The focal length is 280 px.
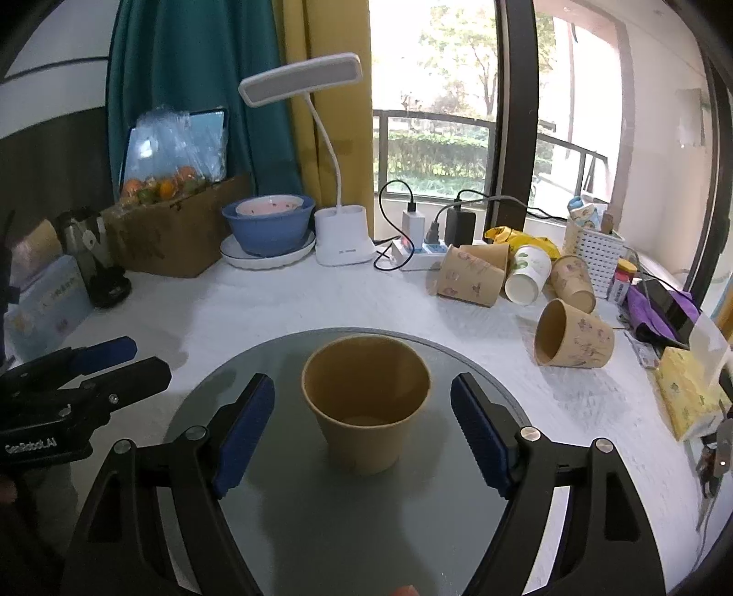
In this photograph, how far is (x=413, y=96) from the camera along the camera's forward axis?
1445mm

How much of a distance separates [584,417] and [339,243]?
0.44 metres

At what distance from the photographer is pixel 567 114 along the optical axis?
4.984ft

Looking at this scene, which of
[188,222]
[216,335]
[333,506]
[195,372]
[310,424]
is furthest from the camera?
[188,222]

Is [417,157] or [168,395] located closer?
[168,395]

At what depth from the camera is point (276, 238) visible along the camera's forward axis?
0.43m

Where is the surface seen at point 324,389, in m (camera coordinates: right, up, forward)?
(-0.024, -0.057, 0.175)

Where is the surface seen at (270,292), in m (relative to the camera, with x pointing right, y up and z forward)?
(-0.130, 0.011, 0.386)

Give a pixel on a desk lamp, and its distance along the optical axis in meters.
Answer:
(341,238), 0.477 meters

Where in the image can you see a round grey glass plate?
(284, 518)

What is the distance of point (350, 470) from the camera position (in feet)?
0.58

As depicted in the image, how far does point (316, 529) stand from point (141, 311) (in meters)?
0.38

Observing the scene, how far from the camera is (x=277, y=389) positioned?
243mm

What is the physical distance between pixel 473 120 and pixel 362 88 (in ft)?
5.00

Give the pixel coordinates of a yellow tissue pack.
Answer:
(687, 394)

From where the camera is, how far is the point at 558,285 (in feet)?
1.16

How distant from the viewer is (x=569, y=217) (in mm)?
392

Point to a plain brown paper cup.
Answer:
(367, 408)

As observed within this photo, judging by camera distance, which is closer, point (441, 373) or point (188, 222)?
point (441, 373)

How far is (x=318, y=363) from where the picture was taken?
169 mm

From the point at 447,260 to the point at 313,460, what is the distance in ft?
0.91
